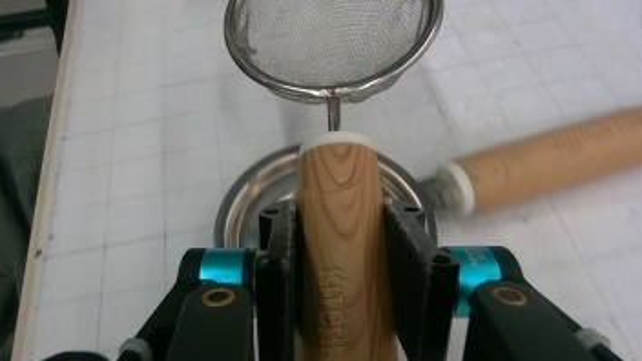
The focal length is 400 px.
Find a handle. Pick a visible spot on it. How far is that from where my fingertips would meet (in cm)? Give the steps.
Where the fingertips would meet: pixel (328, 241), depth ≈ 11.2 cm
Handle: pixel (535, 166), depth ≈ 12.9 cm
Ahead = object depth - fingertip depth = 12.9 - 11.2 = 1.7 cm
Right of the fingertips ≈ 6.9 cm
Down from the fingertips ≈ -2.3 cm
Straight-line distance = sqrt(ahead^2 + right^2 + down^2) = sqrt(1.7^2 + 6.9^2 + (-2.3)^2) = 7.5 cm
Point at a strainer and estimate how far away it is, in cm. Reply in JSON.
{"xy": [349, 64], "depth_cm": 11.6}
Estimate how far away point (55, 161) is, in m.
0.17
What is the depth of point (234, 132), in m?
0.17
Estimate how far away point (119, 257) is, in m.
0.15
